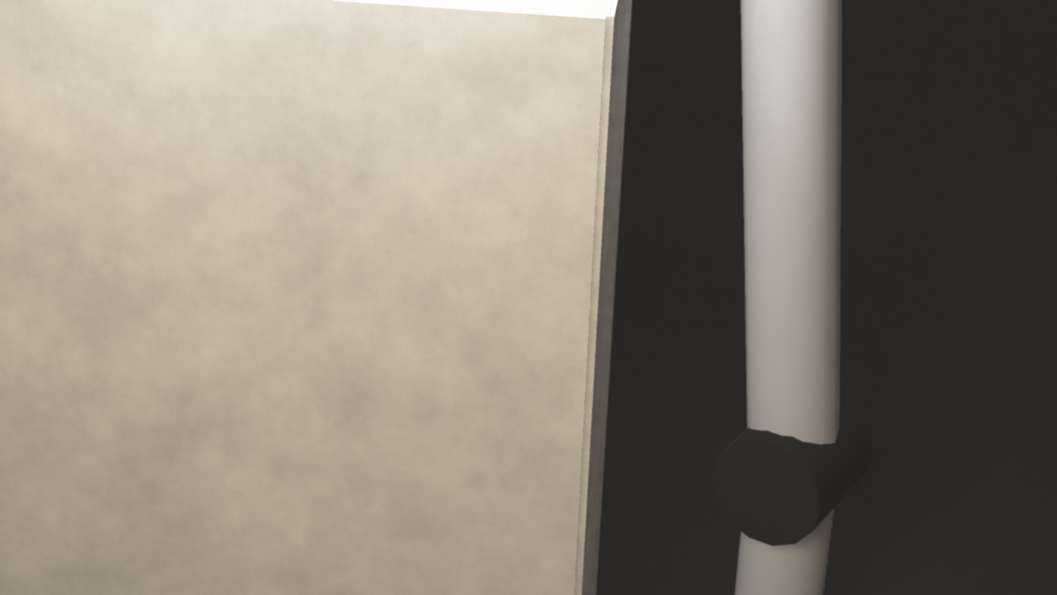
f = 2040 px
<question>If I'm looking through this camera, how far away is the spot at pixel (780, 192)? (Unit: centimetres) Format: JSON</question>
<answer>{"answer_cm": 149}</answer>
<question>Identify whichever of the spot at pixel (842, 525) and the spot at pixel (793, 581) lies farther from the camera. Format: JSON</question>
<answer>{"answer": "spot at pixel (842, 525)"}</answer>
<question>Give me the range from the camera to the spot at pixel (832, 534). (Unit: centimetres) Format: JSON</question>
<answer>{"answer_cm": 189}</answer>
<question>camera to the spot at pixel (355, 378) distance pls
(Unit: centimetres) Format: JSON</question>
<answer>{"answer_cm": 136}</answer>
